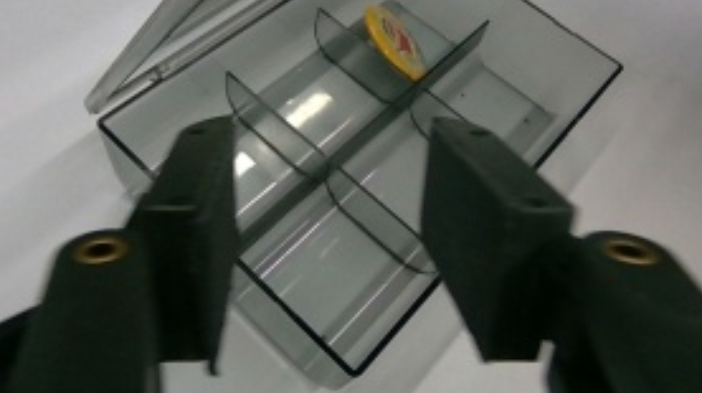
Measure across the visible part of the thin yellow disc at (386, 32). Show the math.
Physical span ≈ 4.0 cm
Edges: (364, 10), (424, 69)
Apparent span = √((424 − 364)² + (69 − 10)²) = 84 px
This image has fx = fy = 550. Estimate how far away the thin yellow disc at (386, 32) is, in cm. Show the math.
Distance from the camera = focal length × physical span / apparent span = 550 × 4.0 / 84 = 26.2 cm
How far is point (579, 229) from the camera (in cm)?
24.6
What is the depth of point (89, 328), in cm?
6.3
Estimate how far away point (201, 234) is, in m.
0.081
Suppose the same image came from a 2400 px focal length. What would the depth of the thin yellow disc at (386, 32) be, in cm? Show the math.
Distance from the camera = focal length × physical span / apparent span = 2400 × 4.0 / 84 = 114.3 cm
